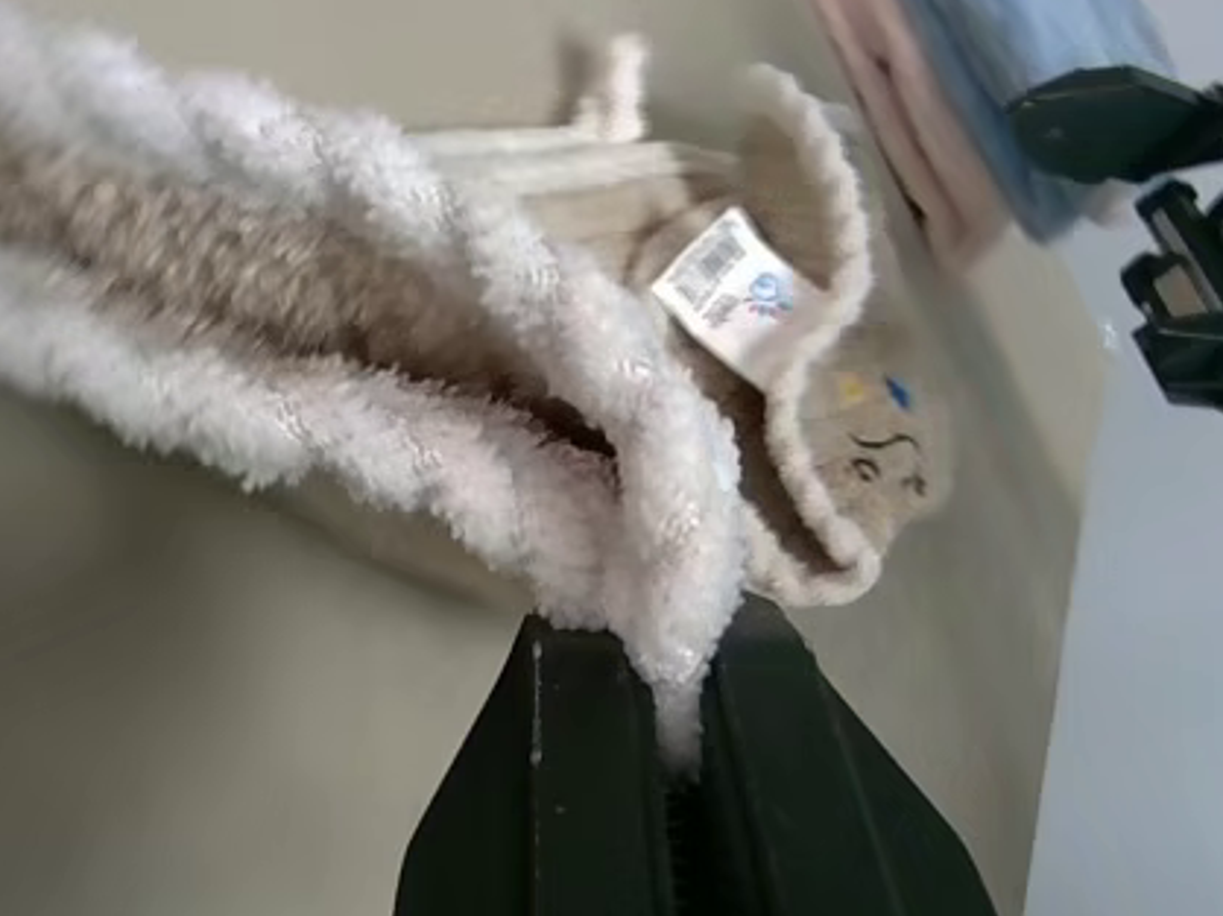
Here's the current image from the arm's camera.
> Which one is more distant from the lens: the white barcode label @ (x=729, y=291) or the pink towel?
The pink towel.
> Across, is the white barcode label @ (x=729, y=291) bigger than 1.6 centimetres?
Yes.
